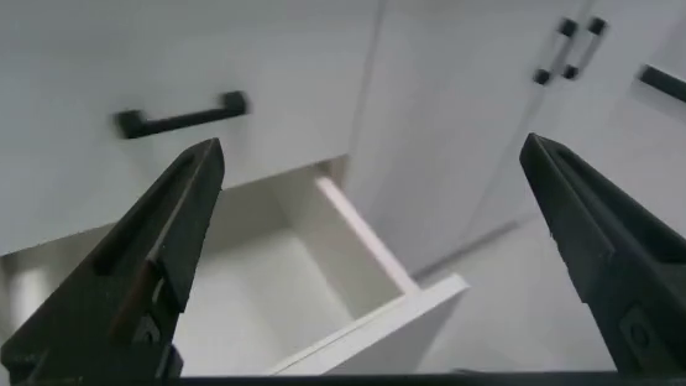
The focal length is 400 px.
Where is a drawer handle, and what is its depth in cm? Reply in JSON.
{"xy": [136, 126], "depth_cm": 29.6}
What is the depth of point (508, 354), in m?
0.932
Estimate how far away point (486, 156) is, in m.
0.725
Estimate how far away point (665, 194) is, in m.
1.684
